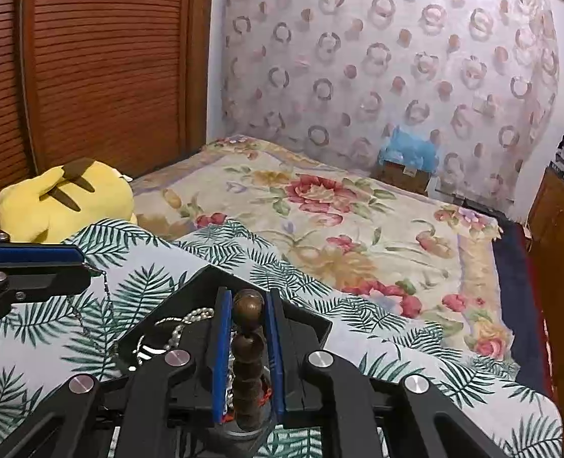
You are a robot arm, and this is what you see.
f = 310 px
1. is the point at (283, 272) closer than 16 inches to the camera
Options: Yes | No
No
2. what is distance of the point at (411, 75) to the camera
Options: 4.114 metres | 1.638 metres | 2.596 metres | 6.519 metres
1.638 metres
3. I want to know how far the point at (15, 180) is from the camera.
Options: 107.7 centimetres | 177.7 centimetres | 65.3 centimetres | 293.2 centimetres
65.3 centimetres
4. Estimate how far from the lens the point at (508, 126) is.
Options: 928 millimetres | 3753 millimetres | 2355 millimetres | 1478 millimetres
1478 millimetres
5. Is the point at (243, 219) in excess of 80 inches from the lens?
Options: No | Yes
No
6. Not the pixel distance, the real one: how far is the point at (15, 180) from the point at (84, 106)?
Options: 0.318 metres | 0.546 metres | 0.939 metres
0.318 metres
